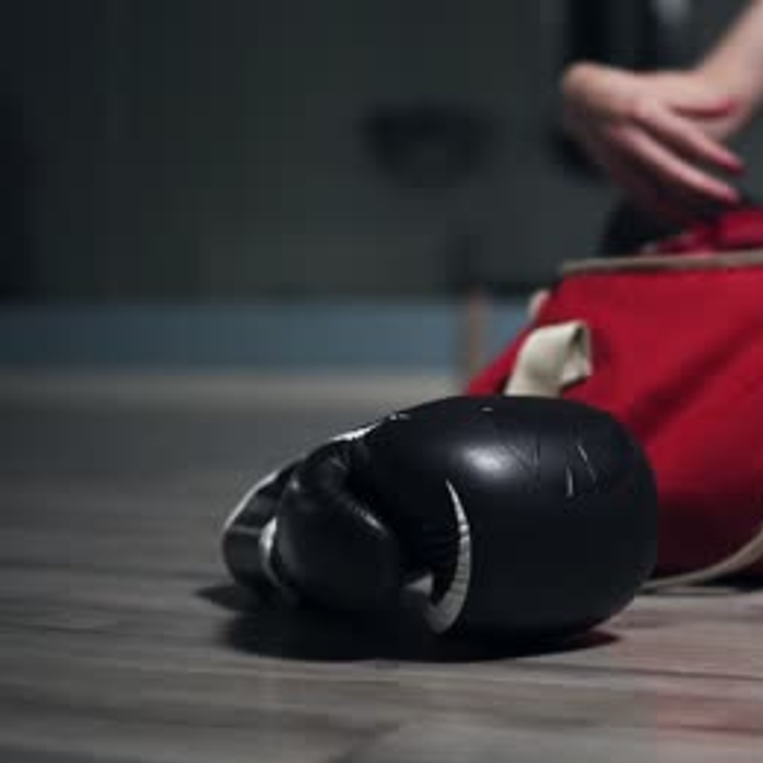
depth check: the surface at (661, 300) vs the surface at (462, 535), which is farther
Checking the surface at (661, 300) against the surface at (462, 535), the farther from the camera turns out to be the surface at (661, 300).

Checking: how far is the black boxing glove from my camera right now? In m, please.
The camera depth at the black boxing glove is 1.60 metres.

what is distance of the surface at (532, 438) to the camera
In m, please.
Relative to the camera, the surface at (532, 438) sits at a depth of 1.64 metres.

